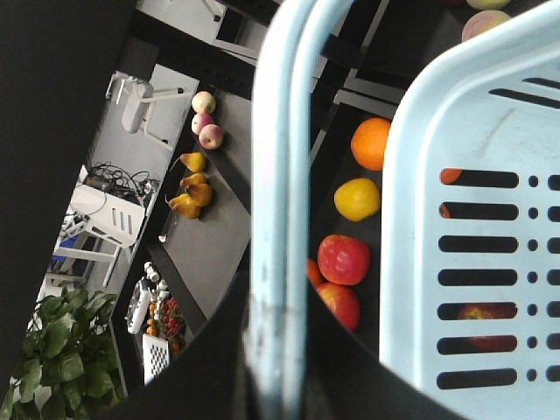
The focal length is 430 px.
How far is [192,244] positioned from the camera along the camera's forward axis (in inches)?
57.53

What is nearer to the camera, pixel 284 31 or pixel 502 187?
pixel 284 31

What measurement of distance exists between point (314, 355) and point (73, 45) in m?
0.31

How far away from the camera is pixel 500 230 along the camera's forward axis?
0.789ft

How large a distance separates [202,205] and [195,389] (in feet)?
4.43

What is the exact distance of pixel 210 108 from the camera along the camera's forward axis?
153.6 cm

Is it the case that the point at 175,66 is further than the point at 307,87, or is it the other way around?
the point at 175,66

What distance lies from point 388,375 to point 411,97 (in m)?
0.17

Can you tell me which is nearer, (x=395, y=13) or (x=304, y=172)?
(x=304, y=172)

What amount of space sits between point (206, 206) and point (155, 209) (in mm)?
327

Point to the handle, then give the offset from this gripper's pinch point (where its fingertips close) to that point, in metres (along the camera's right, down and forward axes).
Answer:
(280,175), offset (0.002, -0.033, -0.041)

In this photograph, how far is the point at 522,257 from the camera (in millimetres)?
226

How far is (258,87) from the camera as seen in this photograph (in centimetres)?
8.5

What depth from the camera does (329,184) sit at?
0.94 m

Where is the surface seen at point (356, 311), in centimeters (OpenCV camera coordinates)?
(15.0, 20.9, 75.8)

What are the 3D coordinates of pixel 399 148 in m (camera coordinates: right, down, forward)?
(0.065, -0.022, 0.217)

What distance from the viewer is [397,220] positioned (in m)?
0.22

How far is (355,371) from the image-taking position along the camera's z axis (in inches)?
2.82
